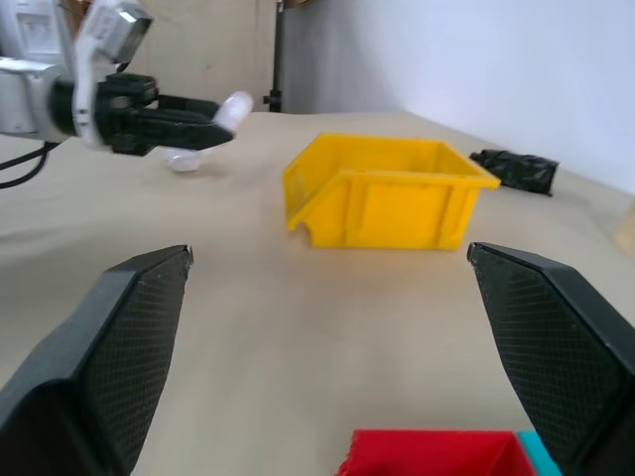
[request] What depth would a depth sensor at the camera report for point x=444, y=230?
[reply] Roughly 36 centimetres.
[request] Say the depth of point x=289, y=236.
[reply] That's 38 centimetres.
[request] In this picture, how far from the camera is point x=560, y=374?
[reply] It's about 7 centimetres away.
[request] Figure out whether point x=361, y=383 or point x=497, y=258 is nearer the camera.
[reply] It's point x=497, y=258.
[request] What's the z-distance of point x=81, y=88 from the camera?
[reply] Roughly 27 centimetres from the viewpoint.
[request] the depth at point x=131, y=400?
[reply] Point x=131, y=400 sits about 7 centimetres away.
